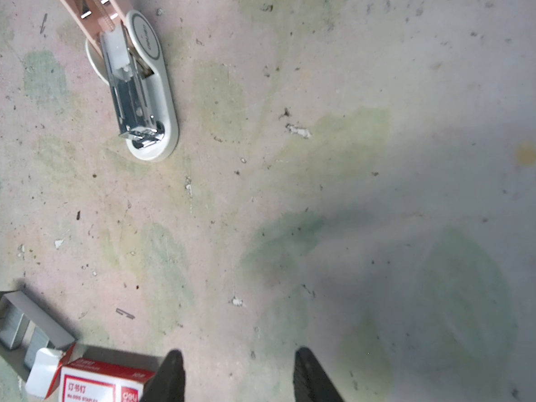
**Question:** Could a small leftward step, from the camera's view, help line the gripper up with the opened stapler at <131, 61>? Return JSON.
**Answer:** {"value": "yes"}

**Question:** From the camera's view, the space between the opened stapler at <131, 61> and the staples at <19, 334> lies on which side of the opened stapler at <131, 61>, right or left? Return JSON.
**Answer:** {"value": "left"}

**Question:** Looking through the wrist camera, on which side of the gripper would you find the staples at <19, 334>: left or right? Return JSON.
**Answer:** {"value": "left"}

